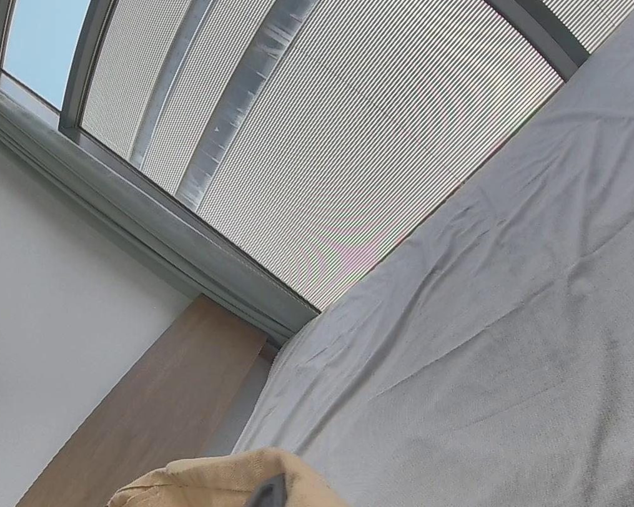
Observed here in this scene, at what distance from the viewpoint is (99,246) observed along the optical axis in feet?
4.606

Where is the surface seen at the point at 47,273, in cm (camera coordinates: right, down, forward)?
(-115.4, 4.5, 111.9)

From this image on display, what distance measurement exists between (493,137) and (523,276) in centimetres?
80.0

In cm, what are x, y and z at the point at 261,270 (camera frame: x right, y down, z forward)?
(-25.9, 7.7, 149.9)

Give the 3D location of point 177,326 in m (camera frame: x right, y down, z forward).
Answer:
(-0.598, 0.303, 1.284)

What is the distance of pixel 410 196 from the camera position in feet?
3.949

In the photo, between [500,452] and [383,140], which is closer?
[500,452]

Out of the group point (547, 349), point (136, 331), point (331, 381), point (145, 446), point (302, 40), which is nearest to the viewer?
point (547, 349)

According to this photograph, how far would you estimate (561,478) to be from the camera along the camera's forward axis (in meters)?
0.198

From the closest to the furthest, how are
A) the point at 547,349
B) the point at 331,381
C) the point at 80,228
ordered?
the point at 547,349, the point at 331,381, the point at 80,228

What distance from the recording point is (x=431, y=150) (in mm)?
1119

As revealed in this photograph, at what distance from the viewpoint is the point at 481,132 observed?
105.2 centimetres

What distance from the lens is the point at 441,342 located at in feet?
1.688

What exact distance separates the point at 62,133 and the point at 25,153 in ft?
0.768

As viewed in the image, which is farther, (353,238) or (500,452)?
(353,238)

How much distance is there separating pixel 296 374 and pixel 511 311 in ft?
2.519

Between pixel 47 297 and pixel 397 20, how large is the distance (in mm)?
1655

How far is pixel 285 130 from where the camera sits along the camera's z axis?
1224 mm

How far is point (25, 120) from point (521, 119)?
2181 millimetres

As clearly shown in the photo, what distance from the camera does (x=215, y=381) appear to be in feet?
3.924

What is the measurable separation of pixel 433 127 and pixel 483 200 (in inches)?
17.42

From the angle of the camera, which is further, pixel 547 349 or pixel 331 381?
pixel 331 381

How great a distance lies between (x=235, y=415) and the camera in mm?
1137
